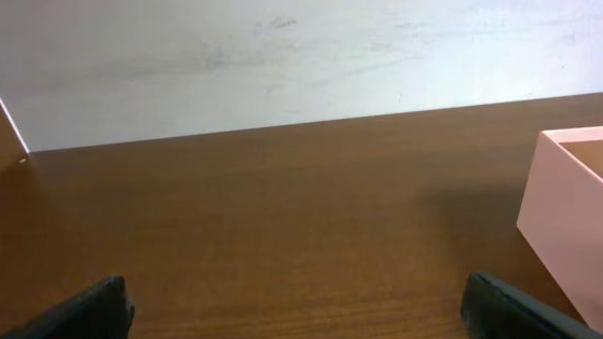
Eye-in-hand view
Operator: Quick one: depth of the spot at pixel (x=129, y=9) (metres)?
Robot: Estimated at 0.538 metres.
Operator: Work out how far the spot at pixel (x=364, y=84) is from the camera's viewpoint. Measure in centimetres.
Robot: Roughly 59.2 centimetres from the viewpoint.
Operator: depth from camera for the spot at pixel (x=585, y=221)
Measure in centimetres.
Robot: Depth: 24.8 centimetres.
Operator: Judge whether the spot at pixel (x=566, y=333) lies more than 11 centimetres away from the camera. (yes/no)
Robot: No.
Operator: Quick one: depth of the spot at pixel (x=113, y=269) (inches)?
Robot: Approximately 14.1 inches.
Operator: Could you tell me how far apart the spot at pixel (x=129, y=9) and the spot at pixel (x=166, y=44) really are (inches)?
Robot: Estimated: 2.8 inches.
